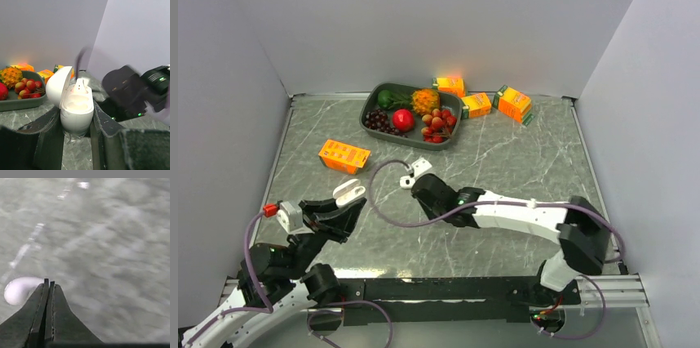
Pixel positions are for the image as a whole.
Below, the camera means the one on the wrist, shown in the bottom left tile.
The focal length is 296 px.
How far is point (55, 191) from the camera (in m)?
0.235
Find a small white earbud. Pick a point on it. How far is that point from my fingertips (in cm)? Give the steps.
Where the fingertips would meet: pixel (49, 292), depth ≈ 14.9 cm
Small white earbud: pixel (18, 291), depth ≈ 23.9 cm
Forward = object depth − fingertip depth = 23.9 − 14.9 = 9.0 cm
Right of the fingertips ≈ -2.9 cm
Down from the fingertips ≈ 1.0 cm
Distance = √(forward² + right² + down²) = √(9.0² + (-2.9)² + 1.0²) = 9.5 cm
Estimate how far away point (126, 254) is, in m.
0.243
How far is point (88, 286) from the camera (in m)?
0.245
